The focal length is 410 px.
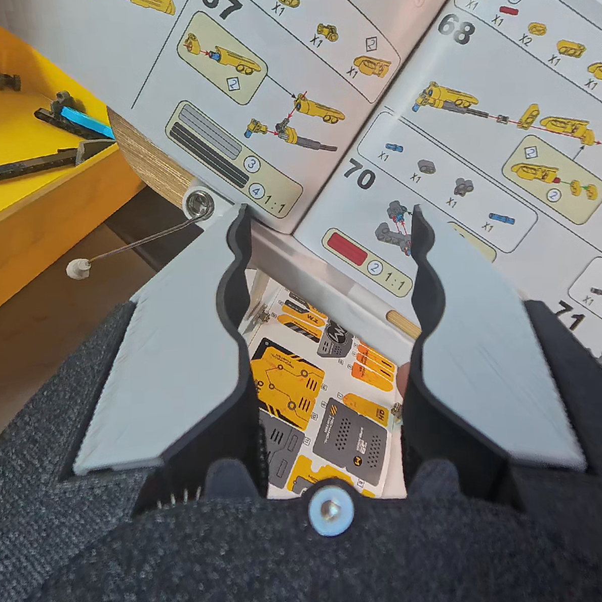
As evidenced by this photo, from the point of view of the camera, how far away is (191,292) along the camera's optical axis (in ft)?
0.32

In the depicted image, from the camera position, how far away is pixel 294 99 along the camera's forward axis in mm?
132

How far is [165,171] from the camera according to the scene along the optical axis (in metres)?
0.16

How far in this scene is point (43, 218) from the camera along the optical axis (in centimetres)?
23.7

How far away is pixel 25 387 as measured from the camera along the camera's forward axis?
0.847 ft

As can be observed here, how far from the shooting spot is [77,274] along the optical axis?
202mm

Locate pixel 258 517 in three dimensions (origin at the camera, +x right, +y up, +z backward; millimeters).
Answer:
(-5, -26, -56)

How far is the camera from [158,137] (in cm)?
14.7

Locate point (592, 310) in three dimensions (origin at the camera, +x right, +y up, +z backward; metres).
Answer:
(0.107, -0.002, -0.142)

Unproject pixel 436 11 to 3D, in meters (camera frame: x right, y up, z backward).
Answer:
(0.047, 0.101, -0.125)

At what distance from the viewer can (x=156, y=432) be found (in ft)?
0.23

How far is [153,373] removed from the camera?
0.08 metres

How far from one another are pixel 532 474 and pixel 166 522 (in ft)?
0.17
